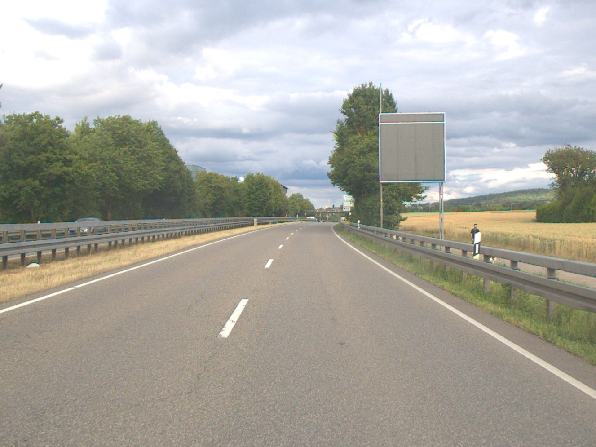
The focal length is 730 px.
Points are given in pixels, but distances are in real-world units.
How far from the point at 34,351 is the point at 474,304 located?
7460 millimetres

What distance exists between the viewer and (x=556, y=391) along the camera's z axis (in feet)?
20.6

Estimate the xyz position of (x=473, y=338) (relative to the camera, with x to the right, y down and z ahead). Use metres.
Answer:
(2.19, 1.36, 9.03)

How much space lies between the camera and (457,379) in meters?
6.76

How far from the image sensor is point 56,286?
48.4 feet

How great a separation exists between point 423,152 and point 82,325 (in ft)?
104

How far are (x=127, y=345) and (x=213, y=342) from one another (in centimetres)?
99

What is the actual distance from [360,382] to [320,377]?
0.45 meters

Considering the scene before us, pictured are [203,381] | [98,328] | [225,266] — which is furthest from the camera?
[225,266]

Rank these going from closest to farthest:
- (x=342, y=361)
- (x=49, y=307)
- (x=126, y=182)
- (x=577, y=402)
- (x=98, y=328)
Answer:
(x=577, y=402) → (x=342, y=361) → (x=98, y=328) → (x=49, y=307) → (x=126, y=182)

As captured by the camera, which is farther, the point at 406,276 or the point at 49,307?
the point at 406,276

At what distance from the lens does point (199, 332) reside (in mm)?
9388

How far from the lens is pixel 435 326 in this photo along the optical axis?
997cm

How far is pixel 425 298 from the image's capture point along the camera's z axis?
43.9 feet

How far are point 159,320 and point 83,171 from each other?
171 ft

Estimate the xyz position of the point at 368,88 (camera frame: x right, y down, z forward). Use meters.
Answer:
(6.63, -12.00, 67.48)

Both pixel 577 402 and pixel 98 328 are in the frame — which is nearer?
pixel 577 402

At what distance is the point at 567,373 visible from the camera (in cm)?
703

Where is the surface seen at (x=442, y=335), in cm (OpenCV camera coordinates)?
(187, 138, 935)

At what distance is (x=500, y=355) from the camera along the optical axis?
804cm

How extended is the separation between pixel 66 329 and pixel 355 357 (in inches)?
154

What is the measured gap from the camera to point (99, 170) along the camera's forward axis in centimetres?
6908

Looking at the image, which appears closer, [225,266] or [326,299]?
[326,299]
